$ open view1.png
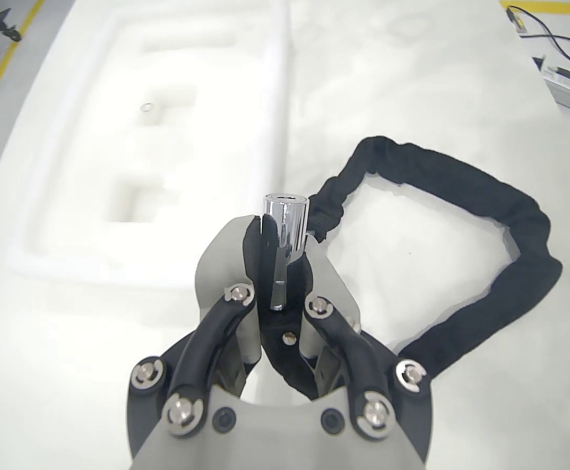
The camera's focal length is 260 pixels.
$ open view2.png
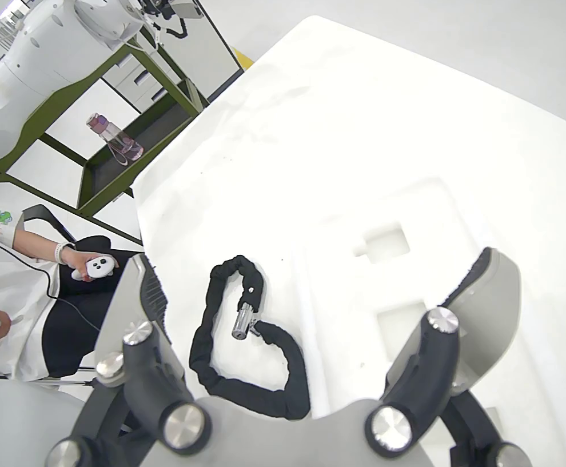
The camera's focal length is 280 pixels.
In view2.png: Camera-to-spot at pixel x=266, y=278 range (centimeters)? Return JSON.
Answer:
{"result_cm": 39.1}
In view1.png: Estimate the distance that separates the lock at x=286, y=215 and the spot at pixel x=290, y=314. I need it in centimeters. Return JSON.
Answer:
{"result_cm": 4.1}
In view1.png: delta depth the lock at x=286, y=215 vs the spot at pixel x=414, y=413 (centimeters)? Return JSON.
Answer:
{"result_cm": 4.1}
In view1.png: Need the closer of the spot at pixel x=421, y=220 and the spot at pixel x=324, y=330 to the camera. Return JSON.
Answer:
{"result": "spot at pixel x=324, y=330"}
